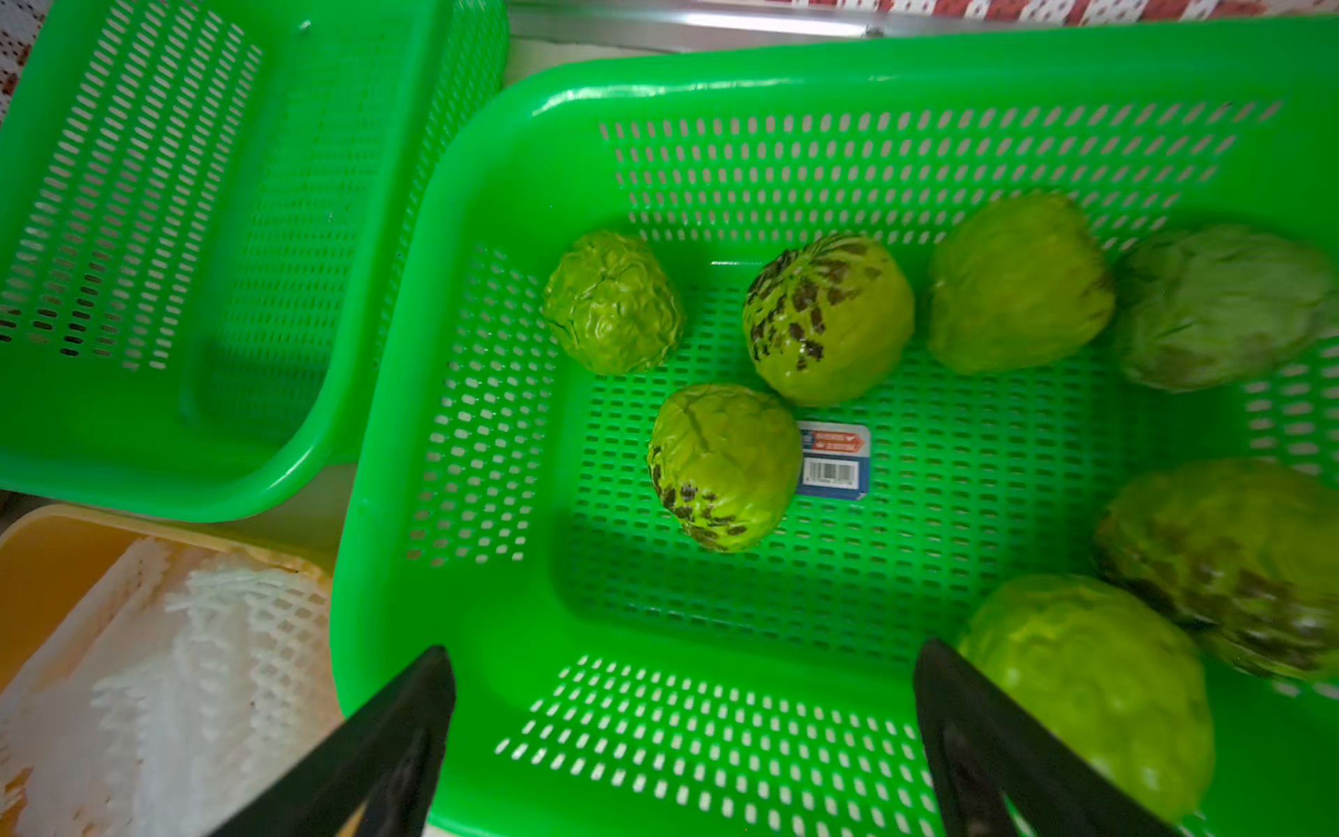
Is the green custard apple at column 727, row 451 narrow enough to fit between the fingers when they open to 100 mm?
Options: No | Yes
Yes
From the shallow green basket at column 685, row 690, in which camera directions and by how much does the small printed label at column 834, row 475 lie? Left/right, up/down, forward/back please.
Options: 74 mm left, 85 mm up and 26 mm forward | 74 mm right, 85 mm down and 26 mm forward | 74 mm left, 85 mm down and 26 mm forward | 74 mm right, 85 mm up and 26 mm forward
74 mm right, 85 mm up and 26 mm forward
To get the green custard apple onto the shallow green basket at column 685, row 690, is the required image direction down or up?
Options: down | up
down
